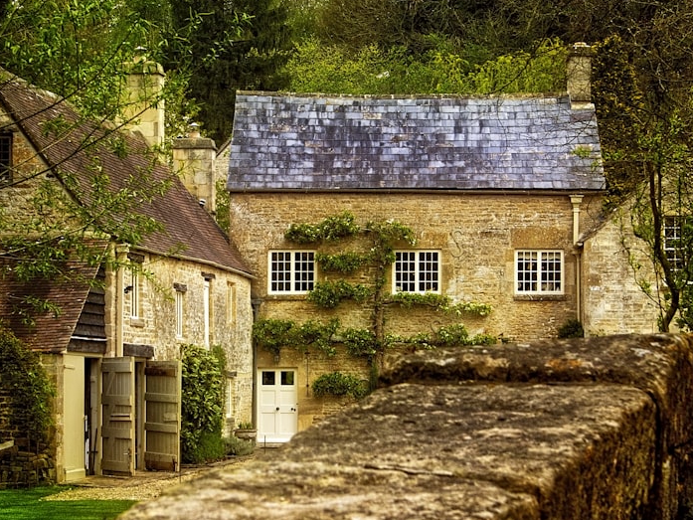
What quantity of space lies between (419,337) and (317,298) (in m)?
2.79

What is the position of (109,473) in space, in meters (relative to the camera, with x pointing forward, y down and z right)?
(22.63, 3.78, -4.18)

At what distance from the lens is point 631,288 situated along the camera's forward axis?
1249 inches

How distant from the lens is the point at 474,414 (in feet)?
11.7

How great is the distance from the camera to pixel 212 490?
8.55ft

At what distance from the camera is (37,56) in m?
14.5

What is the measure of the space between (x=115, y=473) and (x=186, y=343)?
520 cm

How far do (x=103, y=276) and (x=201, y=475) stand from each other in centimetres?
2038

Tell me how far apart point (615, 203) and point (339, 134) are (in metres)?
8.79

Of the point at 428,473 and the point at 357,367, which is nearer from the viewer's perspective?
the point at 428,473

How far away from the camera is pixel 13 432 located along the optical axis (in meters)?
20.1

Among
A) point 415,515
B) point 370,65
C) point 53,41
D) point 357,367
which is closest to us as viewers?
point 415,515

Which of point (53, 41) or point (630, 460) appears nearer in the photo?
point (630, 460)

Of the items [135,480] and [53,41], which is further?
[135,480]

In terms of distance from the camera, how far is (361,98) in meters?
35.6

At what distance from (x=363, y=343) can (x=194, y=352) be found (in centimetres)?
668

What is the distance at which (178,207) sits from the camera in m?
30.1

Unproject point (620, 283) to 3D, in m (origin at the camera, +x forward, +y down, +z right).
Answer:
(31.70, 0.59, 6.74)

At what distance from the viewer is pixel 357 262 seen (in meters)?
33.4

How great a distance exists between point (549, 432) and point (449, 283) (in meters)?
30.3

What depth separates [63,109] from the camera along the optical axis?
27.4m

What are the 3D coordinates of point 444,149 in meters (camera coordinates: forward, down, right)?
(34.34, -2.94, 2.62)

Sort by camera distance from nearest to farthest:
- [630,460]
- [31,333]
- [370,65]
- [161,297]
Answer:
[630,460] → [31,333] → [161,297] → [370,65]
